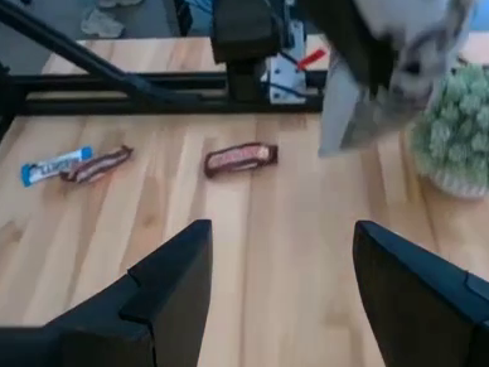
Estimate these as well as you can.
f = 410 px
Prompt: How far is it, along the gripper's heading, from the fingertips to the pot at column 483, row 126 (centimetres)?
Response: The pot at column 483, row 126 is 28.9 centimetres ahead.

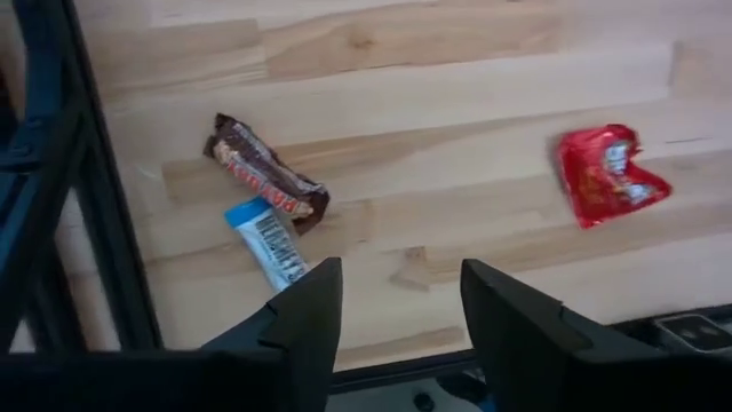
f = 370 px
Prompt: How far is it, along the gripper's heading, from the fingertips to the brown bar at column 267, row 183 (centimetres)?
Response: The brown bar at column 267, row 183 is 14.7 centimetres ahead.

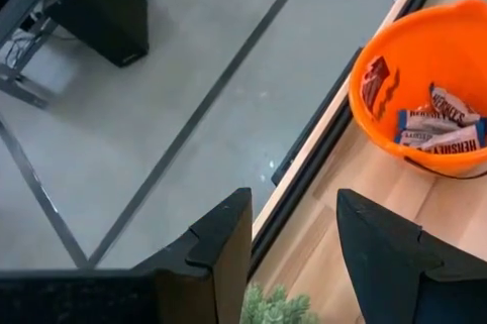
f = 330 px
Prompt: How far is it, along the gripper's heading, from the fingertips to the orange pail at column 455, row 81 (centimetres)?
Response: The orange pail at column 455, row 81 is 29.0 centimetres ahead.

